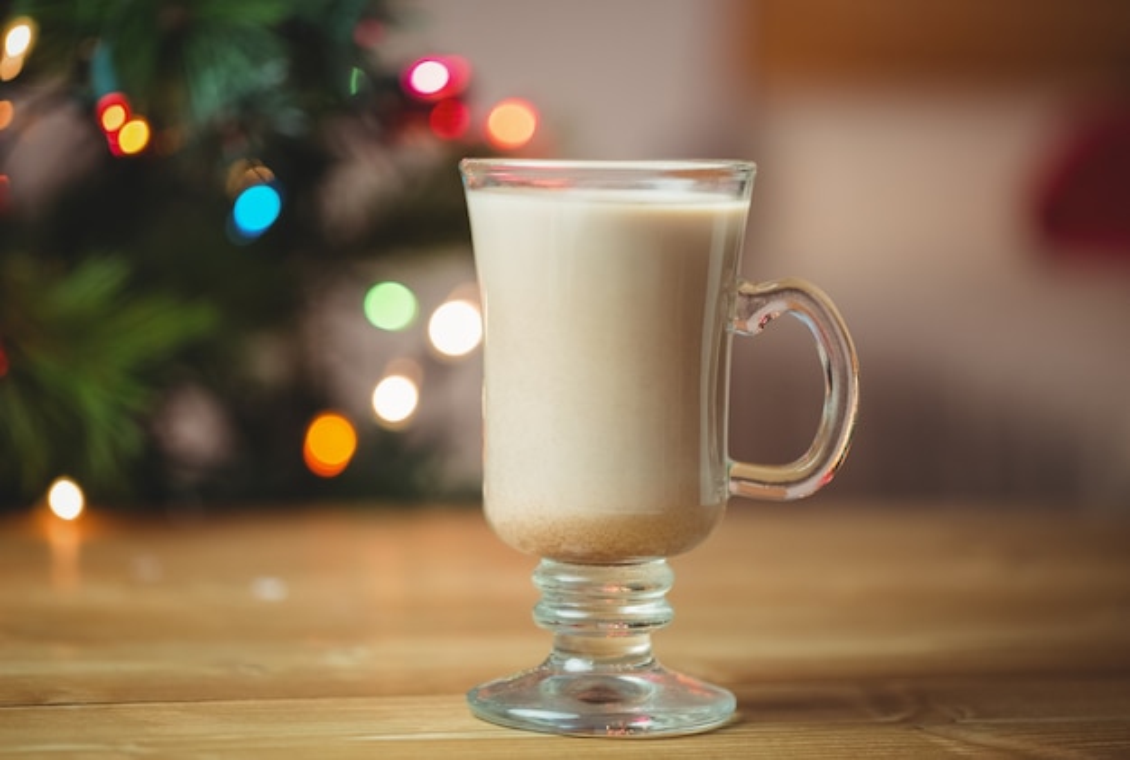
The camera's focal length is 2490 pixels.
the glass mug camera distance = 64.1 cm.
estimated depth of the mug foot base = 65.4 cm.
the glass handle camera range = 66.3 cm.
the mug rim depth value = 63.4 cm.
